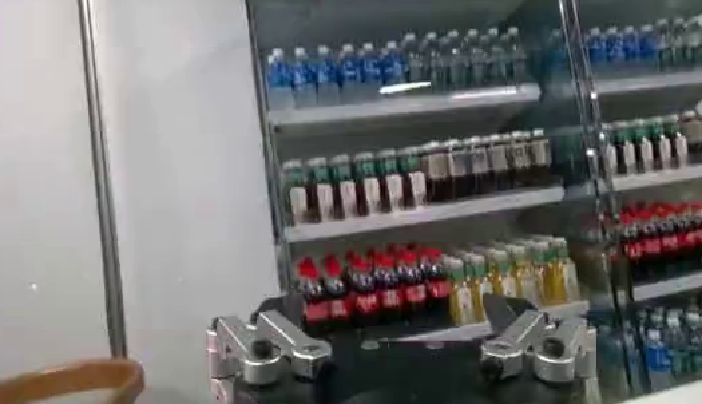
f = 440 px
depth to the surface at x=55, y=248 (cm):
169.0
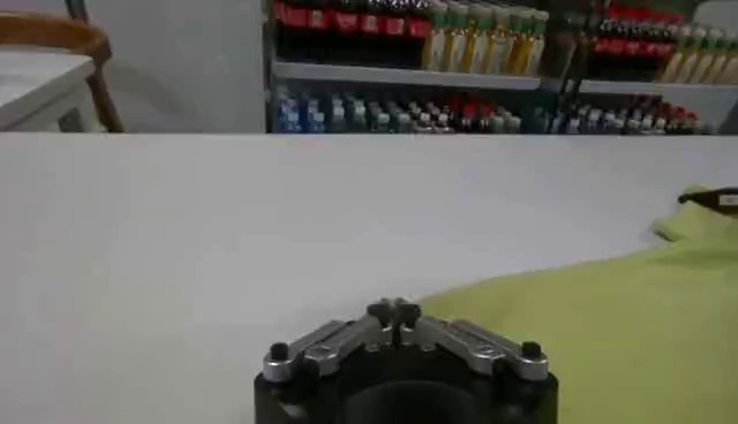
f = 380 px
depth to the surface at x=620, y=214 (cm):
36.6
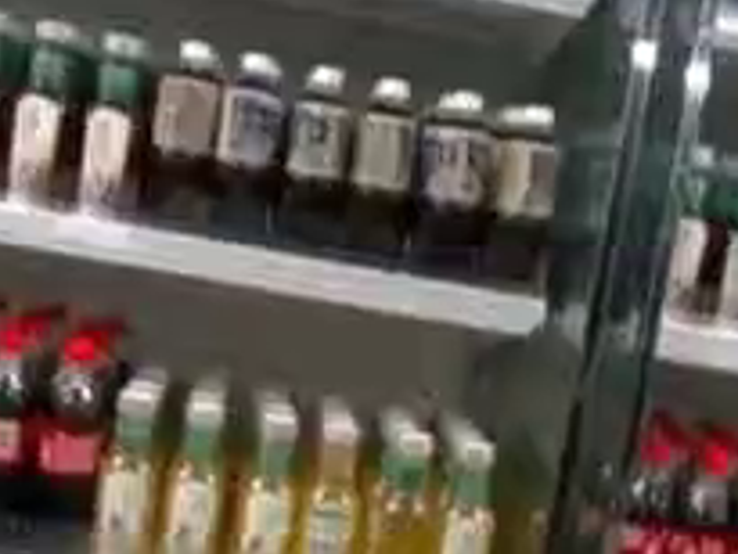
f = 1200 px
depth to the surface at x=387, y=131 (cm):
127.1
